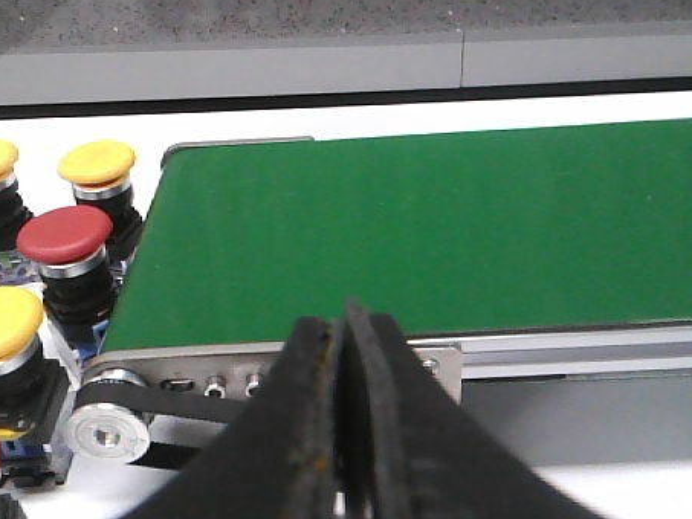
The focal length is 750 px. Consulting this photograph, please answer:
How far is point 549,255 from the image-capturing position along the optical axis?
0.30 meters

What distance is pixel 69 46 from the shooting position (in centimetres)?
54.7

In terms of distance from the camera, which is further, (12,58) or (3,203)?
(12,58)

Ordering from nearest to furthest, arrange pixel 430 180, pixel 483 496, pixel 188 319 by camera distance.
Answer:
pixel 483 496
pixel 188 319
pixel 430 180

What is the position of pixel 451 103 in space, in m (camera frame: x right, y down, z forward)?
(0.081, -0.121, 0.570)

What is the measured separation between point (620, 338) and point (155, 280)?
17.6 cm

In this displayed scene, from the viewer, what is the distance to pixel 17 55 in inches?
21.75

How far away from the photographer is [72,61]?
0.56 metres

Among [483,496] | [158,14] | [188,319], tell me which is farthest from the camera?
[158,14]

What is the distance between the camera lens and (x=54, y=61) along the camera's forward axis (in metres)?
0.56

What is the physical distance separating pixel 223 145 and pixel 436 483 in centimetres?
33.1

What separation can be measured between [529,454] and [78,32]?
0.43 meters

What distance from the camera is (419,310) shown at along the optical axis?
278 mm

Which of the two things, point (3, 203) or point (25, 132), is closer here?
point (3, 203)

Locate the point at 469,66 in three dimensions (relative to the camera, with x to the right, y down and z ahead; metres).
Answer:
(0.094, -0.147, 0.562)

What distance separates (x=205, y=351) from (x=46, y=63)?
38.8 cm

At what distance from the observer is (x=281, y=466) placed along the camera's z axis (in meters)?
0.07

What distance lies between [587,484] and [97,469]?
19.5 centimetres

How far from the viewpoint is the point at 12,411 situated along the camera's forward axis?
0.945 ft

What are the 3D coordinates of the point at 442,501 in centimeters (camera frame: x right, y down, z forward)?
(0.9, 2.1, 6.9)

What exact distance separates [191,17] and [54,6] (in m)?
0.10

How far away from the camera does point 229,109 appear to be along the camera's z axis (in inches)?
23.00

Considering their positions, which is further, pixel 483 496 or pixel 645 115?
pixel 645 115
